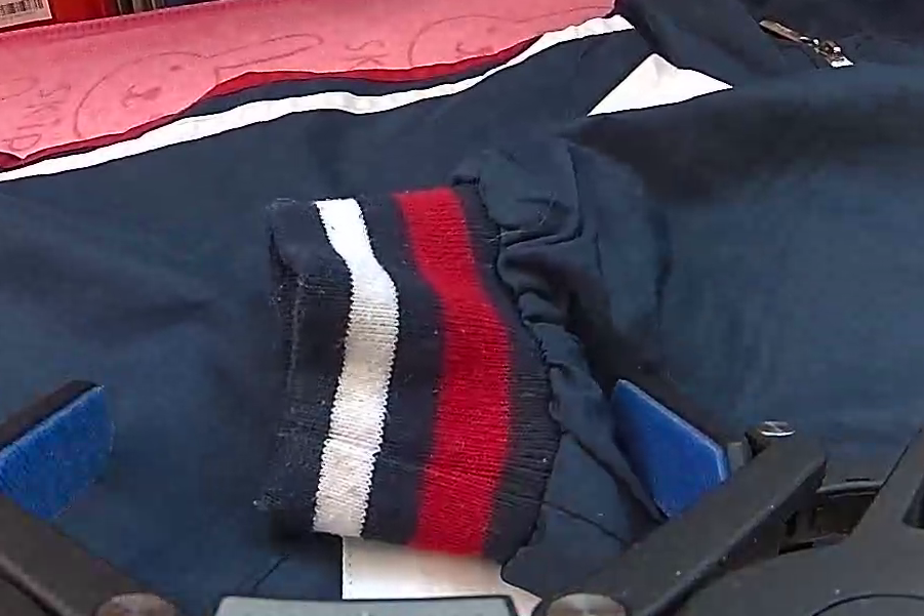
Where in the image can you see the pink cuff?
No pink cuff in view, so I can't say.

